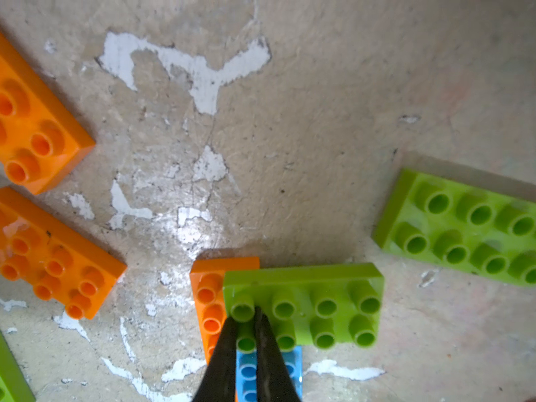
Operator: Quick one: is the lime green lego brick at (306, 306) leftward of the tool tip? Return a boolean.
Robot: false
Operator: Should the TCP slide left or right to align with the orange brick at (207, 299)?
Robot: It's left for the orange brick at (207, 299).
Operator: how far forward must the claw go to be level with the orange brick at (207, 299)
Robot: 9 mm forward.
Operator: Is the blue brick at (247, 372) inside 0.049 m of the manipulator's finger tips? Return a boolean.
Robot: true
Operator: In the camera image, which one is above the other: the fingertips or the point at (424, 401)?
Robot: In the camera image, the fingertips are above the point at (424, 401).
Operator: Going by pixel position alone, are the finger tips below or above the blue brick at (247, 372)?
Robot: In the image, the finger tips are above the blue brick at (247, 372).
